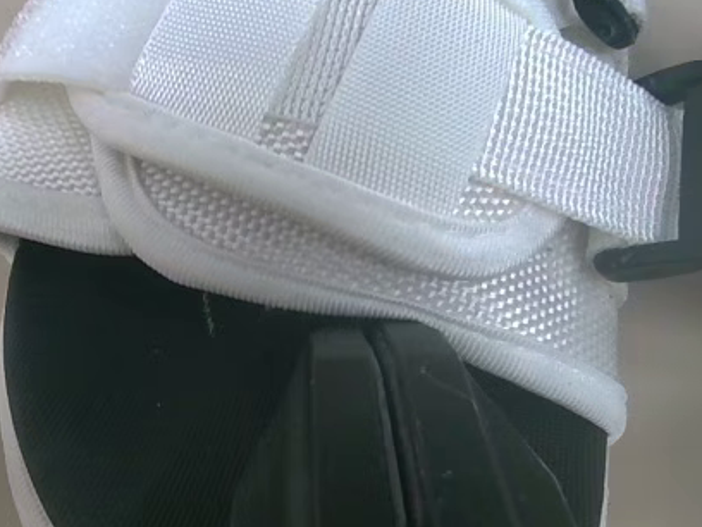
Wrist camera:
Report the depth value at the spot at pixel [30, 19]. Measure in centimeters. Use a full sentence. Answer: The distance between the lens and the spot at pixel [30, 19] is 10.3 cm.
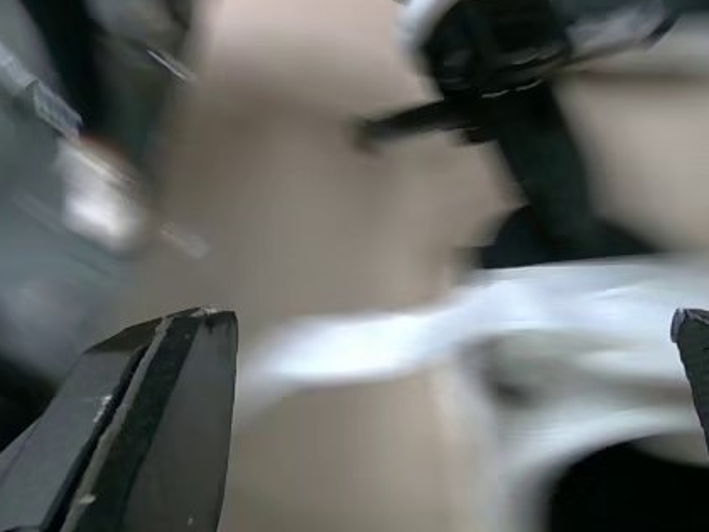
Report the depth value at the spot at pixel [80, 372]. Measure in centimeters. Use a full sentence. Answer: The distance between the lens and the spot at pixel [80, 372] is 7.1 cm.
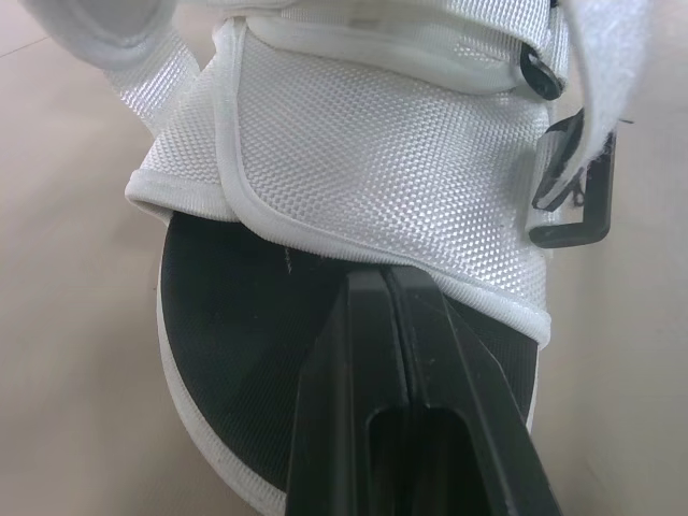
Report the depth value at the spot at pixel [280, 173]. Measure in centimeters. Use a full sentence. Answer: The distance between the lens and the spot at pixel [280, 173] is 9.0 cm.
